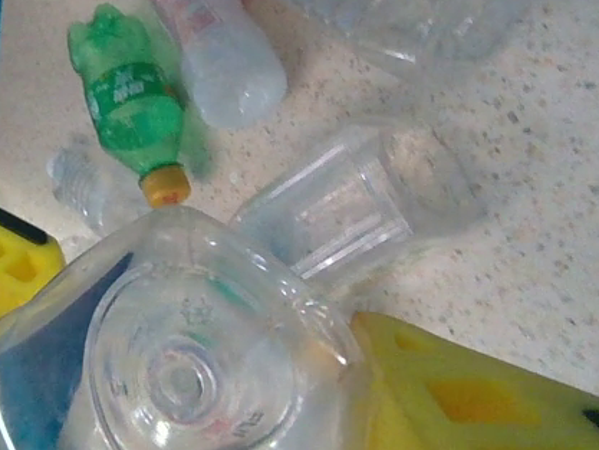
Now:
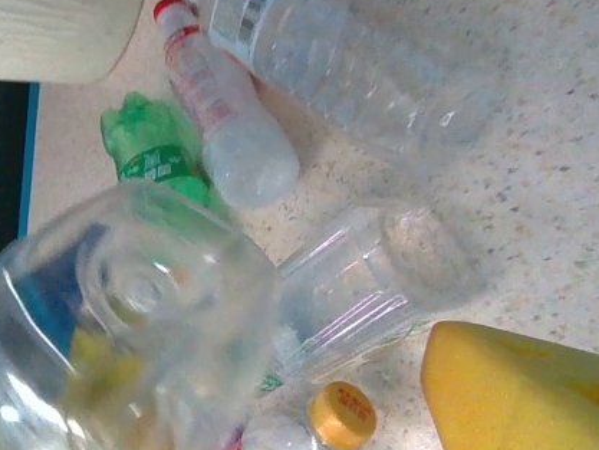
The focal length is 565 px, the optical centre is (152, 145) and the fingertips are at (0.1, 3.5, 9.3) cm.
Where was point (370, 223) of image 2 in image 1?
[365, 145]
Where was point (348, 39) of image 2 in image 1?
out of view
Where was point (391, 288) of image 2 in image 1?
[387, 213]
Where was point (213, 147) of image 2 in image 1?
[193, 59]
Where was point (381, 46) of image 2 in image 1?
out of view
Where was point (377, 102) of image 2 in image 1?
[386, 6]
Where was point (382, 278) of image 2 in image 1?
[378, 202]
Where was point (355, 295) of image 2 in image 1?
[344, 222]
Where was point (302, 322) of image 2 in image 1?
[281, 250]
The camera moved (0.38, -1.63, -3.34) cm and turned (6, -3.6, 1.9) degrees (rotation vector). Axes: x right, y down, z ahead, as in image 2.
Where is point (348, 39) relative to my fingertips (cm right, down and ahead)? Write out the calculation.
Match in image 1: out of view, so can't triangulate
Depth ≈ 26.5 cm
Right of the camera = (x − centre x) × depth ÷ focal length = (348 − 152) × 26.5 ÷ 565 = 9.2 cm
Down from the camera = (y − centre y) × depth ÷ focal length = (39 − 145) × 26.5 ÷ 565 = -5.0 cm
Offset = (right, down, depth) − fingertips = (9.2, -5.0, 26.5) − (0.1, 3.5, 9.3) = (9.1, -8.5, 17.2) cm
Would closing now pinch that exact spot? no
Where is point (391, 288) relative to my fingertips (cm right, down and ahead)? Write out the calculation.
Match in image 1: (387, 213)
Lens distortion: small
With the camera's turn undone = (387, 213) rotated by (-6, 3.6, -1.9) degrees = (438, 268)
Shift in x = 438 − 391 = 47 px
Pixels from centre = 438 − 152 = 286 px
Depth = (focal length × move right − pixels from centre × move ahead) ÷ shift = (565 × 0.38 − 286 × (-3.34)) ÷ 47 = (214.7 − (-955.24)) ÷ 47 = 1169.94 ÷ 47 = 24.9 cm
Right of the camera = (x − centre x) × depth ÷ focal length = (391 − 152) × 24.9 ÷ 565 = 10.5 cm
Down from the camera = (y − centre y) × depth ÷ focal length = (288 − 145) × 24.9 ÷ 565 = 6.3 cm
Offset = (right, down, depth) − fingertips = (10.5, 6.3, 24.9) − (0.1, 3.5, 9.3) = (10.4, 2.8, 15.6) cm
Would closing now pinch that exact spot? no
